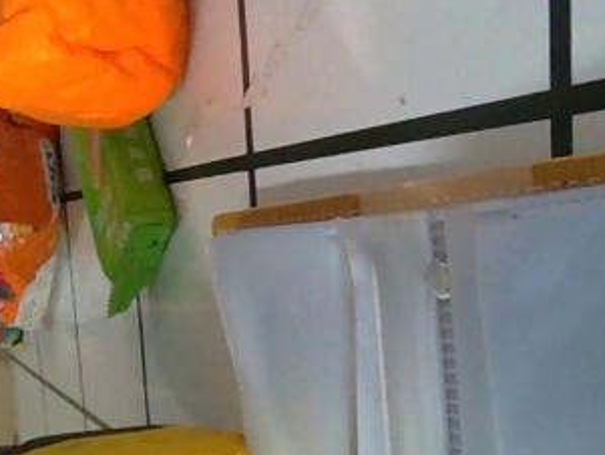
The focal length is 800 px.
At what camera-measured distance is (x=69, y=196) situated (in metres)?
0.361

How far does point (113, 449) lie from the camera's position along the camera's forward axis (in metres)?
0.194

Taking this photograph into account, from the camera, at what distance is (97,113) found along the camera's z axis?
0.712ft

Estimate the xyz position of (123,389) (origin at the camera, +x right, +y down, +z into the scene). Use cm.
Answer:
(-7.0, 6.4, 31.1)

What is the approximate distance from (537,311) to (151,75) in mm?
140

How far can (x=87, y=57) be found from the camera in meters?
0.198

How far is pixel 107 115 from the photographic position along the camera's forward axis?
22.0 centimetres

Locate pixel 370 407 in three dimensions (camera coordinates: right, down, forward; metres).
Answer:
(0.013, 0.033, 0.142)

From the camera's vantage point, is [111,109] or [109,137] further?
[109,137]

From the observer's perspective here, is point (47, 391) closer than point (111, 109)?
No

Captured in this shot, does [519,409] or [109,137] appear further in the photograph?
[109,137]

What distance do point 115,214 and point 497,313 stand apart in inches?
6.25

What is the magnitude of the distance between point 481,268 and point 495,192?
0.037ft

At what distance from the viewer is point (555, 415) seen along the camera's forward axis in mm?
105

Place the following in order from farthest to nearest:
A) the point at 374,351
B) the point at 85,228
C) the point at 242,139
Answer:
the point at 85,228 → the point at 242,139 → the point at 374,351

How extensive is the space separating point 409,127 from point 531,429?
0.057 meters

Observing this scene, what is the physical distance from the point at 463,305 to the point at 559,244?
0.070ft

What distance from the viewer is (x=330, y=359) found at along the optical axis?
0.151m

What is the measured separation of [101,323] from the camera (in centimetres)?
33.3

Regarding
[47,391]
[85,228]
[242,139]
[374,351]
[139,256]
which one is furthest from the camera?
[47,391]

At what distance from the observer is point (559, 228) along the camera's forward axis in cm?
10.3

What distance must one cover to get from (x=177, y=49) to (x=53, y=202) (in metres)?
0.146

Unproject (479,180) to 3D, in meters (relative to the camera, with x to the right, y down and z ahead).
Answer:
(0.027, -0.007, 0.123)
